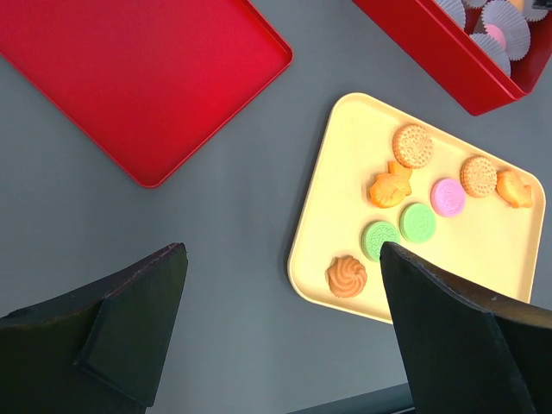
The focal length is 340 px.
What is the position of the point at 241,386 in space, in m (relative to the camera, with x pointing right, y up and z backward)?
(-0.036, -0.165, -0.309)

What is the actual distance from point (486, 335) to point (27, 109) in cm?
34.2

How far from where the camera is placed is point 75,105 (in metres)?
0.285

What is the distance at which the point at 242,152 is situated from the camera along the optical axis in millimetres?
325

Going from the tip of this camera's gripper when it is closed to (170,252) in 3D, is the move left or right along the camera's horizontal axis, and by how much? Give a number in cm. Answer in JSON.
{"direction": "left", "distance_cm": 4.4}

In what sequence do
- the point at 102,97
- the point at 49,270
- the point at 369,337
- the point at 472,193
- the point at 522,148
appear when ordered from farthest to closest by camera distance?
the point at 522,148 > the point at 472,193 > the point at 369,337 > the point at 102,97 > the point at 49,270

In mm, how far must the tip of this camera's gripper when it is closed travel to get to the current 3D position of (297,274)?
186

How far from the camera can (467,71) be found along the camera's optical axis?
0.360 meters

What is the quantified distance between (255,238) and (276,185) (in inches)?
2.18

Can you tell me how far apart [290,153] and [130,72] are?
16.4cm

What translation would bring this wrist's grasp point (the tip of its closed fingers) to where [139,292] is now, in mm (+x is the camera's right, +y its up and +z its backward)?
(-44, -7, 48)

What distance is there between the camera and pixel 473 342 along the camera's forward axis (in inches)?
2.99

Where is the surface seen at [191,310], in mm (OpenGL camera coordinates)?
(-79, -92, -301)

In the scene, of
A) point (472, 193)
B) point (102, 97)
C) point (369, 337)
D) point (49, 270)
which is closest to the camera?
point (49, 270)

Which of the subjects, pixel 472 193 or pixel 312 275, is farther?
pixel 472 193

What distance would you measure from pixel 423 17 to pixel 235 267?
0.311 meters

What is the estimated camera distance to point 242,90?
32.9 cm

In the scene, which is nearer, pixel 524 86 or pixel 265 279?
pixel 265 279

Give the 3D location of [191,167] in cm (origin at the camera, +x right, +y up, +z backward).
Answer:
(-8.1, 3.7, -31.0)

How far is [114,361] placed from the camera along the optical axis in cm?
8.8

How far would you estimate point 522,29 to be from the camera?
0.415 meters

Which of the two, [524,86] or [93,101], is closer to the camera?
[93,101]

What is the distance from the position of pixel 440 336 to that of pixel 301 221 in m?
0.234

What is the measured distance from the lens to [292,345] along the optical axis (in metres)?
0.326

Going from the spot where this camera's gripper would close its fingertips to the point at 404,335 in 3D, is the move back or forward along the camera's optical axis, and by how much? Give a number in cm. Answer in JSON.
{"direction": "back", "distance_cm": 2.9}

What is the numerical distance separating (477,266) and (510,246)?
0.188ft

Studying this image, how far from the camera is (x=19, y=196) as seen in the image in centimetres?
26.8
